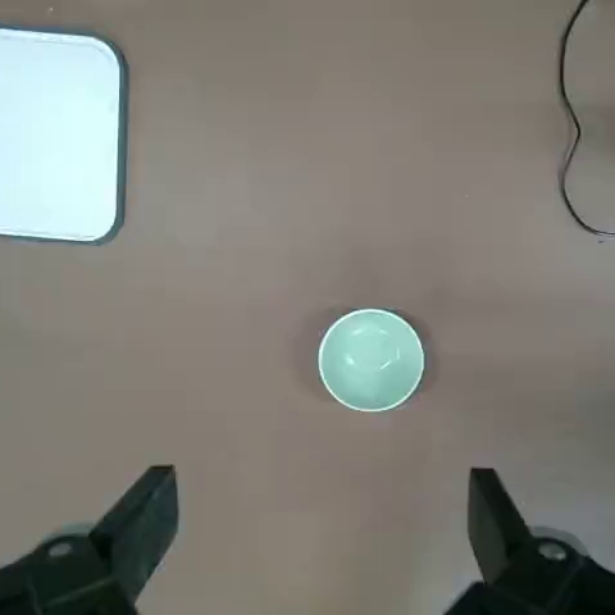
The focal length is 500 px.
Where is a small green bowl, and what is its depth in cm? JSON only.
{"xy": [370, 351], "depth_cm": 61.6}
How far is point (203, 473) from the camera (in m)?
0.651
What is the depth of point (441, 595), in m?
0.664
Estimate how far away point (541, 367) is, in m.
0.623
